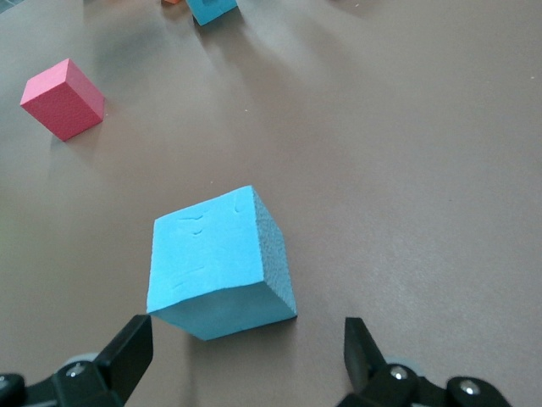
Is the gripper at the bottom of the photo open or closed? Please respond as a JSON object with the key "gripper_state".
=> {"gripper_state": "open"}
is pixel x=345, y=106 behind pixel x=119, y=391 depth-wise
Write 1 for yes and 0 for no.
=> 1
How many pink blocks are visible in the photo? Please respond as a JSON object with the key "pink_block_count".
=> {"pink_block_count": 1}
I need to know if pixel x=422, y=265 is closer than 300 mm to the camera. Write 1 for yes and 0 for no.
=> 1
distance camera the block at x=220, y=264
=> Roughly 165 mm.
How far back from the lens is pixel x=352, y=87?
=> Roughly 294 mm.
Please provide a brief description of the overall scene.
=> Several brightly coloured blocks rest apart from one another on a plain, greyish-brown surface. A blue block lies near the centre, with a pink block towards the upper left and others partly visible at the top edge. Two black gripper fingers extend into view from the bottom.
